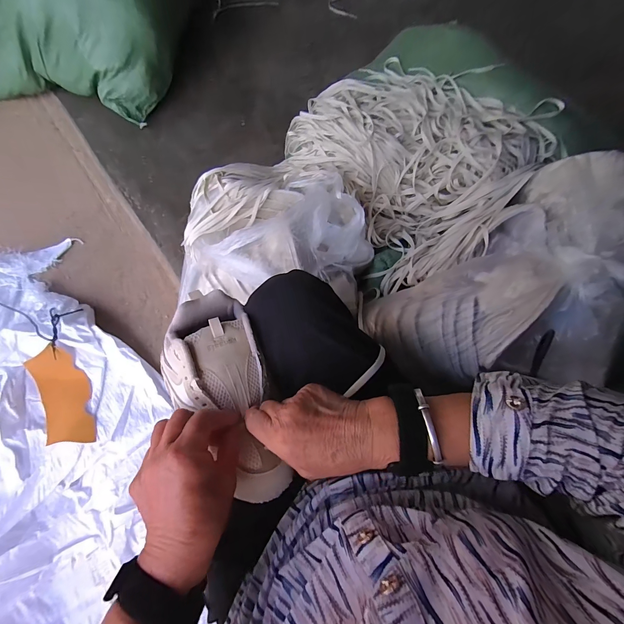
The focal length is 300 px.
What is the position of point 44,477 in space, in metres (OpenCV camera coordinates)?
(-0.583, 0.360, 0.659)

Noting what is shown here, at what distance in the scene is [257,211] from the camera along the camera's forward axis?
0.623 metres

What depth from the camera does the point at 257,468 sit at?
0.997 ft

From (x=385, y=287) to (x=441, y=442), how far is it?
420 mm

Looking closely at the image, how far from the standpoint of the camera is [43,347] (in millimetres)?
726

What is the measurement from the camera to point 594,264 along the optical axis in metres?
0.386

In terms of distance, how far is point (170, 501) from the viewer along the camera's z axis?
0.233 metres

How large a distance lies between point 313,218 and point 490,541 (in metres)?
0.481

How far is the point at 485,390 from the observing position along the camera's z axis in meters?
0.257

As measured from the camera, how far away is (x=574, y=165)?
1.446 ft

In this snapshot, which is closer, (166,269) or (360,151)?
(360,151)

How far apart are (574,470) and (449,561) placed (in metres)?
0.108

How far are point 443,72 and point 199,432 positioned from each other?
765mm

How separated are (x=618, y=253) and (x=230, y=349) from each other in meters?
0.505

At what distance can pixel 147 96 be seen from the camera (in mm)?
933

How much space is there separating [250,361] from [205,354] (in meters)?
0.049

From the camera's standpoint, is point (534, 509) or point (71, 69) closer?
point (534, 509)

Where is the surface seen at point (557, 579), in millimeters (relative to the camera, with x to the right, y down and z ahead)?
(148, 161, 183)

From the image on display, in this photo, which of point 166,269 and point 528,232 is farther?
point 166,269

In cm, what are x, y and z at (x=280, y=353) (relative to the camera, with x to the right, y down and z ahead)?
(-3.6, 4.7, 34.5)

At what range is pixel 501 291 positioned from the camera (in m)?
0.438

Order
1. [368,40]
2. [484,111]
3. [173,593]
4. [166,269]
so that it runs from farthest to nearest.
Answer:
[368,40], [166,269], [484,111], [173,593]

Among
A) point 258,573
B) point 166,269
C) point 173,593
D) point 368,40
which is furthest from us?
point 368,40
